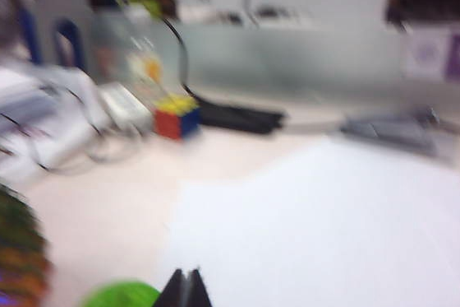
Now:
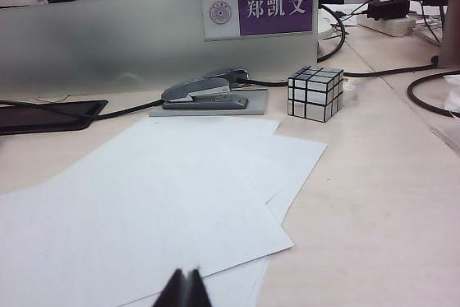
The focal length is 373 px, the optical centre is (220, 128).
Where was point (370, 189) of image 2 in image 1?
out of view
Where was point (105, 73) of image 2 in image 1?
[291, 88]
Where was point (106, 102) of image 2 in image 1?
[288, 115]
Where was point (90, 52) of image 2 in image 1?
[283, 67]
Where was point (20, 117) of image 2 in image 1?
[217, 114]
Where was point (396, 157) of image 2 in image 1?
out of view
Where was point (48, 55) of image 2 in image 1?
[247, 64]
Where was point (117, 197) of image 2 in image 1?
[303, 214]
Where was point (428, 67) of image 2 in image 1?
out of view
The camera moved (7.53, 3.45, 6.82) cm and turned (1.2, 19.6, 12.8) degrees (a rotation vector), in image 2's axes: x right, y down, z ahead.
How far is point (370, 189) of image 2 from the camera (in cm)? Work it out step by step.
Same point in image 1: out of view, so can't triangulate
Depth ≈ 37.1 cm
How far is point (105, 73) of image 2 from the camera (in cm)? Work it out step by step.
Same point in image 1: (291, 88)
Lens distortion: small
Corrected for the turn = (291, 88) rotated by (-1.2, -19.6, -12.8) degrees = (153, 96)
Disparity in x = 153 - 105 = 48 px
Pixels from centre = 153 - 220 = -67 px
Depth = (focal length · move right - pixels from centre · move ahead) / disparity = (373 · 7.53 - (-67) · 6.82) / 48 = (2808.69 - (-456.94)) / 48 = 3265.63 / 48 = 68.0 cm
